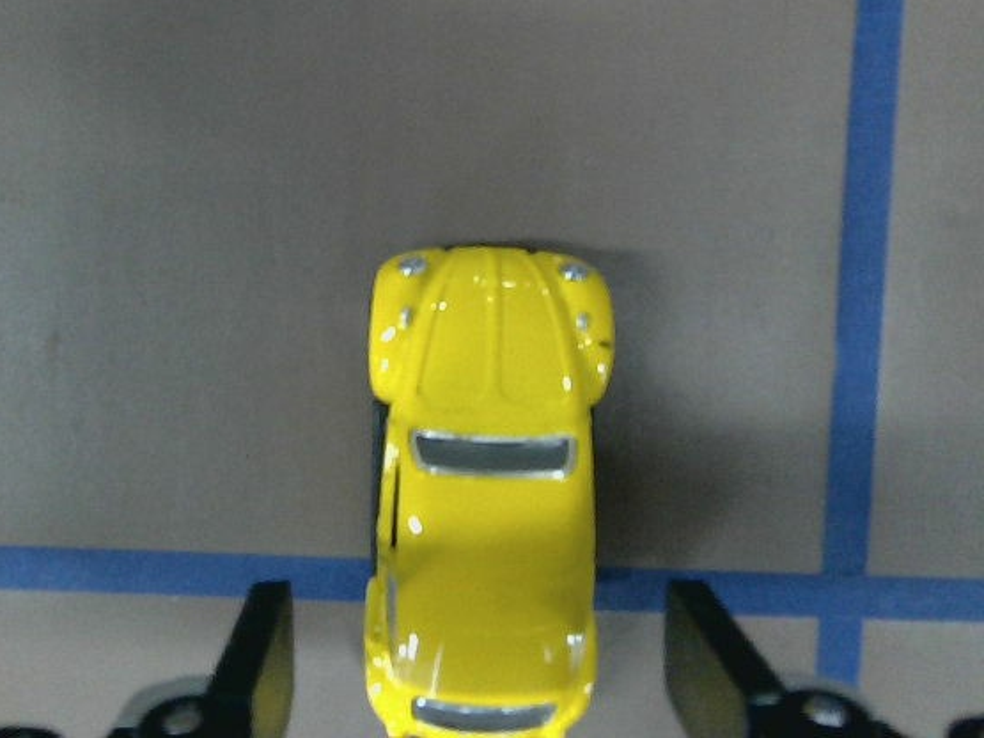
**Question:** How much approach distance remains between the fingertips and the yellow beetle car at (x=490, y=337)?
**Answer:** 0.6 cm

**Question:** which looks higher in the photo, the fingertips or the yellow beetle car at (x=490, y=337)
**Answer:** the yellow beetle car at (x=490, y=337)

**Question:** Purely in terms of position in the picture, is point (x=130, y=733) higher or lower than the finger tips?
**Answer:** lower

